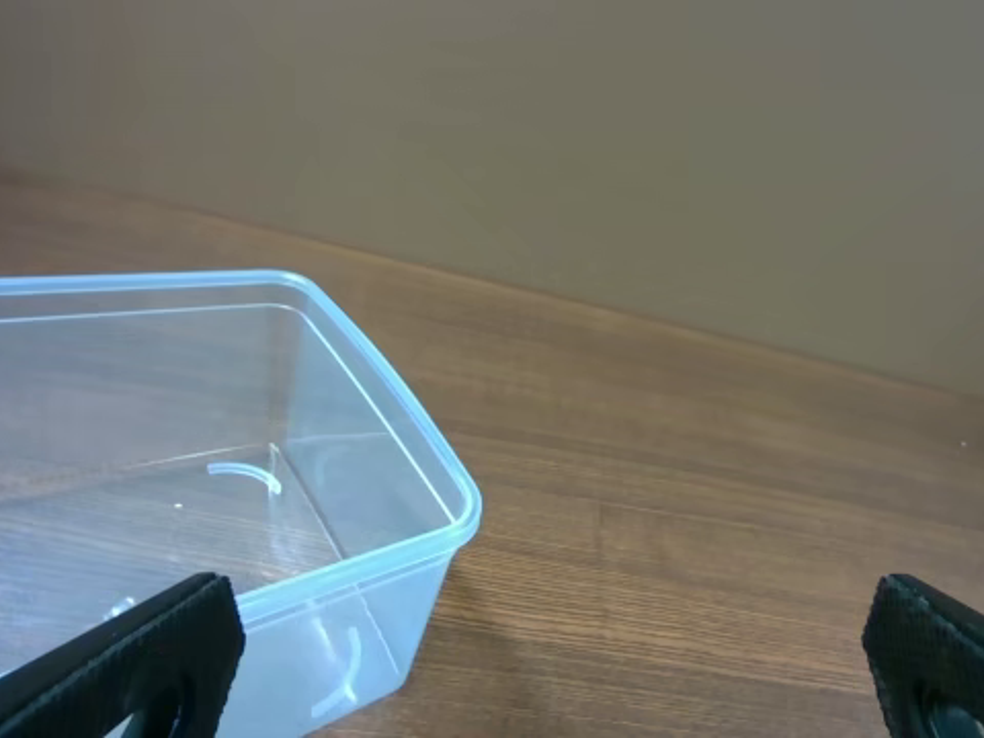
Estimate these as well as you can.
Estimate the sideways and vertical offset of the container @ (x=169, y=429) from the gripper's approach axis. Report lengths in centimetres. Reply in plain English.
In the gripper's frame, pointing the fingers straight at the container @ (x=169, y=429) calls for a shift of 18.5 centimetres left and 9.2 centimetres down.
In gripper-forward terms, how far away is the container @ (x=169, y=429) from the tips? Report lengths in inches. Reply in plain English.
The approach-axis offset between the TCP and the container @ (x=169, y=429) is 7.9 inches.
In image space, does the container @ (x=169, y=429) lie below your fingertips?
No.
